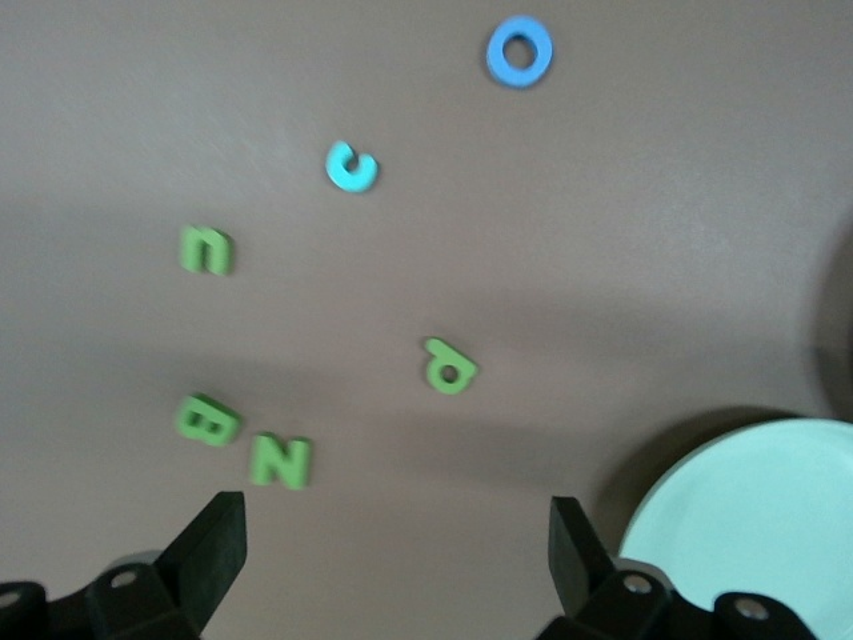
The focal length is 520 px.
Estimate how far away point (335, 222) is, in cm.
28.7
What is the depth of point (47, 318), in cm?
29.3
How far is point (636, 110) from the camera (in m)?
0.279
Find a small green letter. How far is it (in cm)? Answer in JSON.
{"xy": [205, 420], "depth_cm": 29.9}
